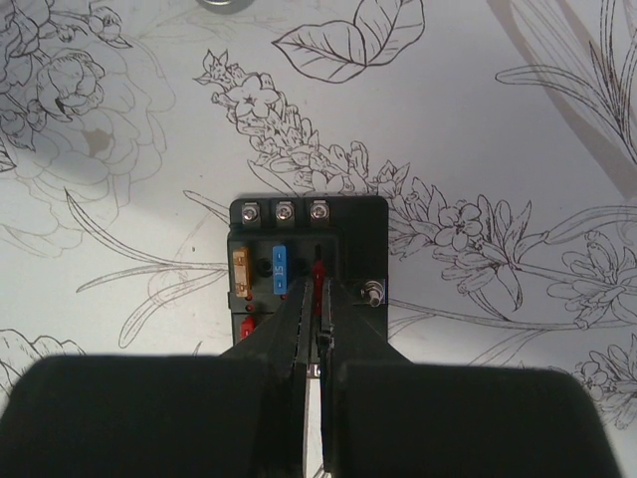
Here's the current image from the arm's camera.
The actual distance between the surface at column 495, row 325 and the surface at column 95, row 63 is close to 21.7 centimetres.
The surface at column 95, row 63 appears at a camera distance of 17.0 centimetres.
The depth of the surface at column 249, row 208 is 17.0 centimetres.
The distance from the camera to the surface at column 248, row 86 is 17.0 centimetres.
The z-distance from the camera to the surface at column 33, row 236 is 18.3 centimetres.
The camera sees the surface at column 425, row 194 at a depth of 17.6 centimetres.
